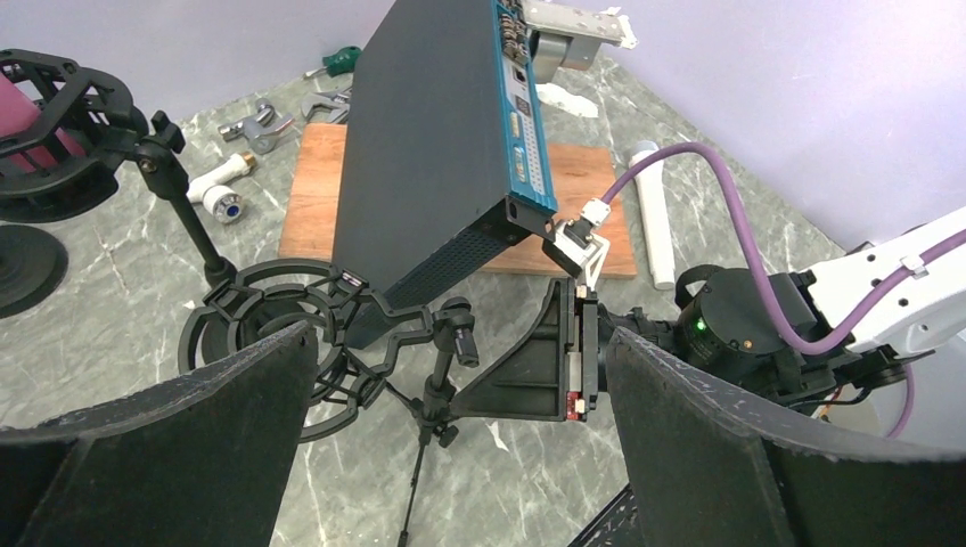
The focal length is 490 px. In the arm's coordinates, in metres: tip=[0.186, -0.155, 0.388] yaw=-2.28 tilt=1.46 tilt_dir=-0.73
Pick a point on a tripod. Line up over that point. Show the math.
Tripod: pixel (453, 321)
Where the gripper would land: (409, 508)
Error right in the picture ≈ 0.007 m
Error up in the picture ≈ 0.053 m
Picture right, in the arm's axes = (cos(yaw), sin(yaw)) = (cos(-2.28), sin(-2.28)) = (-0.651, -0.759)
Picture up, in the arm's axes = (-sin(yaw), cos(yaw)) = (0.759, -0.651)
Move = error right × picture right + error up × picture up = 0.007 × (-0.651, -0.759) + 0.053 × (0.759, -0.651) = (0.036, -0.040) m
Target = tip + move = (0.186, -0.155) + (0.036, -0.040) = (0.222, -0.195) m
Length of the move = √(0.036² + (-0.040)²) = 0.054 m
Lined up before the move (within 0.02 m)? 0.054 ≥ 0.02, so no
